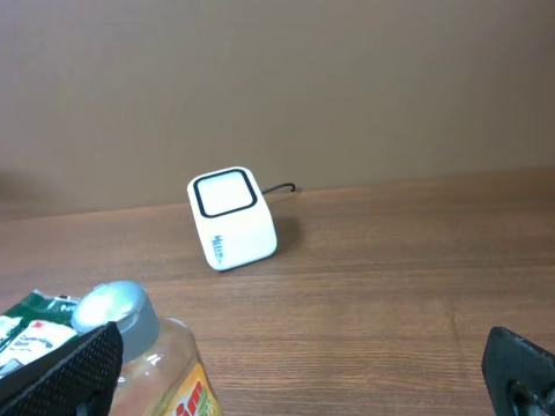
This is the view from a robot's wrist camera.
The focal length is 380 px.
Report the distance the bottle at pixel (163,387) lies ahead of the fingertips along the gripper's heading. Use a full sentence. Projected onto the approach axis, the distance from the fingertips to the bottle at pixel (163,387) comes to 0.048 meters.
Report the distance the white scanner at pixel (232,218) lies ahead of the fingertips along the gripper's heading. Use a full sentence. Projected onto the approach axis, the distance from the fingertips to the white scanner at pixel (232,218) comes to 0.332 meters.
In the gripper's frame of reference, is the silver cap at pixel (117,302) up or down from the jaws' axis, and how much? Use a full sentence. The gripper's vertical error to the silver cap at pixel (117,302), expressed in its own frame, is 0.032 meters down.
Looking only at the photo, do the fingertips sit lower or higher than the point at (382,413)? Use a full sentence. In the photo, the fingertips appear higher than the point at (382,413).
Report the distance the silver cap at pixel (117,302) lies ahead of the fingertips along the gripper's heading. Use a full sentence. Projected onto the approach axis, the distance from the fingertips to the silver cap at pixel (117,302) comes to 0.056 meters.
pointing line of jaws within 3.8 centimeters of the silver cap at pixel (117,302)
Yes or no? no
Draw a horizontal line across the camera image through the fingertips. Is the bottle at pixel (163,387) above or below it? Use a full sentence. The bottle at pixel (163,387) appears below the fingertips in the camera image.
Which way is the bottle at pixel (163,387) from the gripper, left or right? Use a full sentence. For alignment with the bottle at pixel (163,387), the direction of travel is left.
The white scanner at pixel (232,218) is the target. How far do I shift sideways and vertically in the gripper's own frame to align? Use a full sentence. The sideways and vertical offset from the gripper's axis to the white scanner at pixel (232,218) is 0.086 meters to the left and 0.129 meters down.
